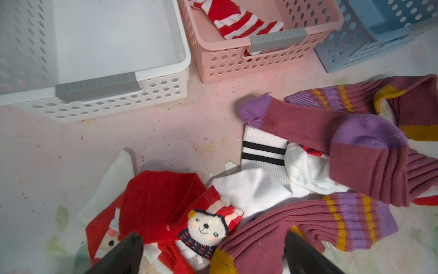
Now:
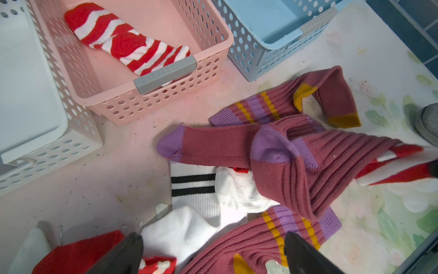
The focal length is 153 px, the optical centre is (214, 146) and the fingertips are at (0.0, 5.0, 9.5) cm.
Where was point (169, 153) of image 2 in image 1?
[251, 117]
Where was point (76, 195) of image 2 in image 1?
[158, 134]
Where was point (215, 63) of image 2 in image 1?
[310, 44]
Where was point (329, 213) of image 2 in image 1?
[388, 215]
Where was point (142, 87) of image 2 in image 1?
[255, 46]
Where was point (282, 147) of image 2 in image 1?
[378, 136]
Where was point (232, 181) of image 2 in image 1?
[306, 158]
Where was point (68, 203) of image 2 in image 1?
[150, 139]
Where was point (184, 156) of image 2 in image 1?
[264, 124]
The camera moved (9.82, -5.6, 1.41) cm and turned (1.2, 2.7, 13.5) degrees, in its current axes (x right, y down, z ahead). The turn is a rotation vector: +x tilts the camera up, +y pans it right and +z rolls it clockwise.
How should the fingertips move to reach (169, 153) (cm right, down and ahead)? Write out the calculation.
In image 1: (251, 117)
Lens distortion: small
Without the rotation = (251, 117) rotated by (-1.2, -2.7, -13.5) degrees = (236, 114)
Parallax in x = 236 − 169 = 67 px
Pixels from centre = 236 − 214 = 22 px
Depth = (focal length × move right − pixels from centre × move ahead) / parallax = (153 × 9.82 − 22 × 1.41) / 67 = (1502.46 − 31.02) / 67 = 1471.44 / 67 = 22.0 cm
Right of the camera ≈ -6.3 cm
Down from the camera ≈ 0.9 cm
From the fingertips = (right, down, depth) − fingertips = (-6.3, 0.9, 22.0) − (0.0, 5.0, 9.5) = (-6.3, -4.1, 12.5) cm
Is that point where the fingertips would close? no
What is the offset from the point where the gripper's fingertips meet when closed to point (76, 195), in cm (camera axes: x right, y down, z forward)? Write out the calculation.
In image 1: (158, 134)
Lens distortion: small
Without the rotation = (158, 134) rotated by (-1.2, -2.7, -13.5) degrees = (149, 151)
Parallax in x = 149 − 76 = 73 px
Pixels from centre = 149 − 214 = -65 px
Depth = (focal length × move right − pixels from centre × move ahead) / parallax = (153 × 9.82 − (-65) × 1.41) / 73 = (1502.46 − (-91.65)) / 73 = 1594.11 / 73 = 21.8 cm
Right of the camera ≈ -19.6 cm
Down from the camera ≈ 6.5 cm
From the fingertips = (right, down, depth) − fingertips = (-19.6, 6.5, 21.8) − (0.0, 5.0, 9.5) = (-19.6, 1.5, 12.3) cm
Is that point where the fingertips would close? no
